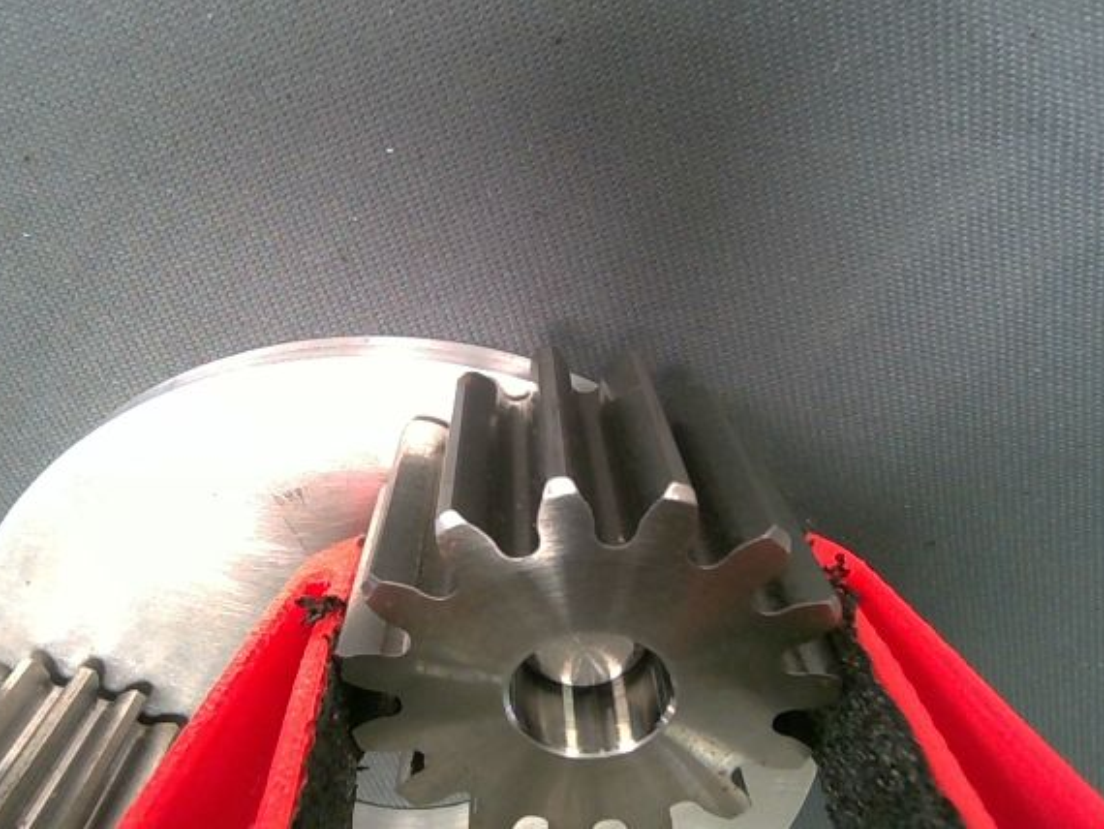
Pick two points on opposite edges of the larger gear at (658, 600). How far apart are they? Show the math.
Physical size: about 4.4 cm
Opposite edges: (363, 579), (839, 614)
Size in pixels = sqrt((839 - 363)^2 + (614 - 579)^2) = 477 px
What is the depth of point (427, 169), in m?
0.087
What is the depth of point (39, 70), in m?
0.083
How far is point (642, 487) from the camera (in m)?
0.069
